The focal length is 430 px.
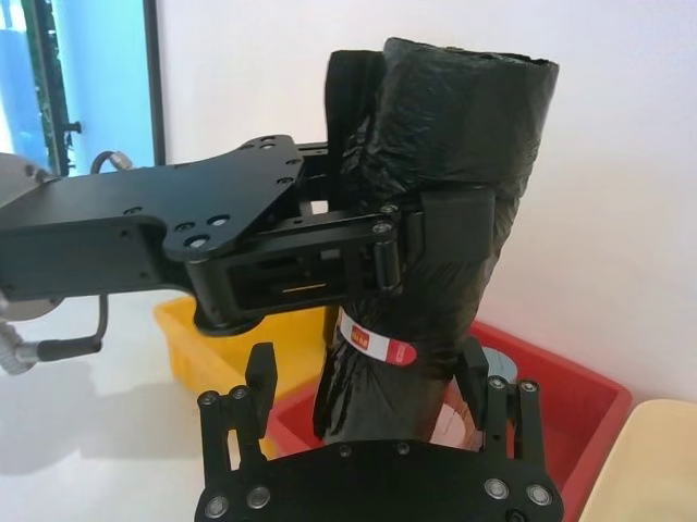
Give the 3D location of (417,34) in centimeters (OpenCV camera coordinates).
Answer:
(6.6, -22.3, 41.7)

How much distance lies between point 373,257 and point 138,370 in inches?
15.21

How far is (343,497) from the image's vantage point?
8.8 cm

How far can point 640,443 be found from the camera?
323mm

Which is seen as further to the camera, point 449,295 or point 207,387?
point 207,387

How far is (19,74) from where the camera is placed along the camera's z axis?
134.3cm

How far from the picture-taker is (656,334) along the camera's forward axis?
0.34 metres

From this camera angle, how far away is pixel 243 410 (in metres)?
0.12

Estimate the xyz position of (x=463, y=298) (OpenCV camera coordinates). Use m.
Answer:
(0.033, 0.011, 0.125)

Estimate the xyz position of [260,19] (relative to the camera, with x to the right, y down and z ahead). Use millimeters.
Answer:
(-120, -326, 569)

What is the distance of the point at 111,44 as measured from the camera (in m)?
1.00

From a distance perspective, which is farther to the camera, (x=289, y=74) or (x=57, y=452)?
(x=289, y=74)

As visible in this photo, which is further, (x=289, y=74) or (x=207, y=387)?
(x=289, y=74)

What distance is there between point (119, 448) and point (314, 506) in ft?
1.06

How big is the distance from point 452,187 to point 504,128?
0.69 inches

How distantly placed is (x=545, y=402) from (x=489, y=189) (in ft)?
1.12

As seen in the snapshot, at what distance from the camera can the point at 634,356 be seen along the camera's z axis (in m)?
0.35

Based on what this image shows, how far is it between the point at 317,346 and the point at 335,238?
0.37 metres

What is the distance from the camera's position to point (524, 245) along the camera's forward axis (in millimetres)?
392

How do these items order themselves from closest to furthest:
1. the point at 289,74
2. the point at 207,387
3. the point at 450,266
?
1. the point at 450,266
2. the point at 207,387
3. the point at 289,74

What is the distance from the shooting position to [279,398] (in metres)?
0.30

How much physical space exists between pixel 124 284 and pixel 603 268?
0.35m

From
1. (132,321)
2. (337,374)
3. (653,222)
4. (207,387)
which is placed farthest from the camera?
(132,321)
